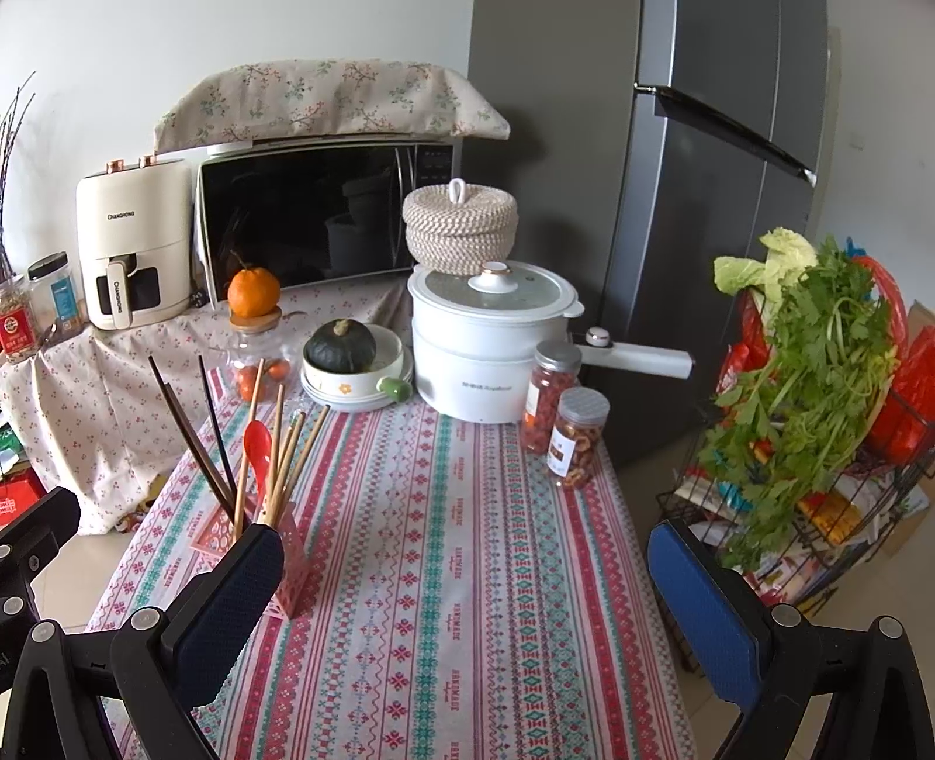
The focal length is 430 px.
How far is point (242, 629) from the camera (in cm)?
7.7
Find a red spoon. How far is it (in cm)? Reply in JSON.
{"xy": [258, 442], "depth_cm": 31.9}
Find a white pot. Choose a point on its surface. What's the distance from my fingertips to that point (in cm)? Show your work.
Where the fingertips would meet: pixel (472, 509), depth ≈ 12.9 cm
White pot: pixel (478, 331), depth ≈ 52.3 cm
Ahead = object depth - fingertip depth = 52.3 - 12.9 = 39.4 cm
Right of the fingertips ≈ 1.2 cm
Down from the fingertips ≈ -11.3 cm
Straight-line distance = √(ahead² + right² + down²) = √(39.4² + 1.2² + (-11.3)²) = 41.0 cm
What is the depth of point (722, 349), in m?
1.037
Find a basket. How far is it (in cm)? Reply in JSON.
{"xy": [459, 225], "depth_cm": 54.3}
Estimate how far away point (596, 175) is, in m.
0.682
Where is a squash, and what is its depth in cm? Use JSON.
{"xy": [342, 346], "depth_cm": 59.0}
